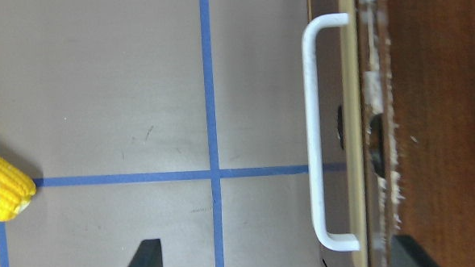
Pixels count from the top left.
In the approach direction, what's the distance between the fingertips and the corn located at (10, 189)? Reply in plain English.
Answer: Only counting the approach direction, the corn located at (10, 189) is forward of the fingertip plane by 8.7 in.
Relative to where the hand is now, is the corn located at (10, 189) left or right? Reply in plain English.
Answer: Relative to the end effector, the corn located at (10, 189) falls on the left.
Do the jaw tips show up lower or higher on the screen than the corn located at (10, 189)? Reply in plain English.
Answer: The jaw tips are lower in the 2D image.
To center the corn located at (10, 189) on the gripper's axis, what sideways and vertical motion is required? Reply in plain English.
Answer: The sideways and vertical offset from the gripper's axis to the corn located at (10, 189) is 10.1 in left and 2.0 in down.
